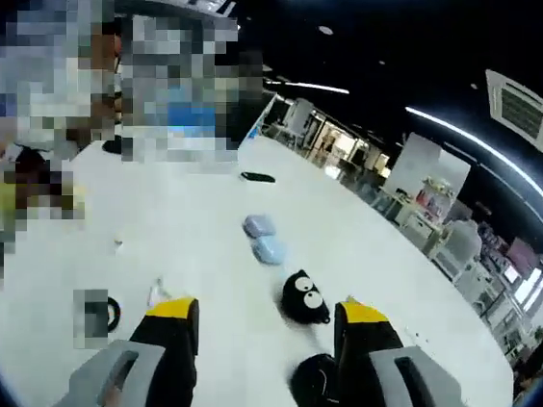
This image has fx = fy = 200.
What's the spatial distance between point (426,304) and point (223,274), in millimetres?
Close to 475 millimetres.
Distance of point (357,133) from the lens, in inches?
Around 193.6 inches.
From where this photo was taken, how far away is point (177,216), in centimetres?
The camera is 29.1 centimetres from point (177,216).
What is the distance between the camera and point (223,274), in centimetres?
Maybe 23.3 centimetres.
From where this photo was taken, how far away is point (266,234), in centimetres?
Looks like 32.7 centimetres.
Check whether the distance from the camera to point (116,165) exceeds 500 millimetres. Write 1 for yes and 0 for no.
0
